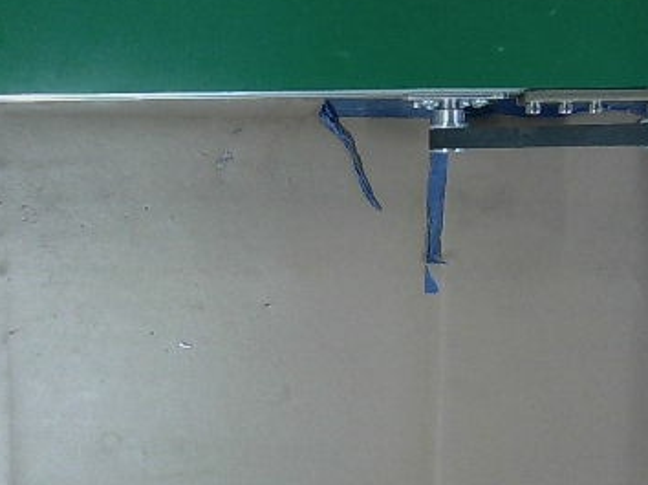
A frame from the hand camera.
**Question:** Depth reading at point (528, 381)? Measure in mm. Number only.
**Answer:** 475

**Question:** How far into the scene is point (68, 81), counting from the camera? Measure in mm. Number only.
**Answer:** 406

**Question:** From this vantage point, how far off is point (94, 462)? Measure in mm. Number only.
**Answer:** 496

**Question:** Let me know the depth of point (617, 136). Measure in mm. Number only.
**Answer:** 393

**Question:** Need depth of point (229, 209) from the camera. Measure in mm. Number only.
**Answer:** 478

**Question:** quick q: point (68, 332) under 1000 millimeters from the cam?
**Answer:** yep

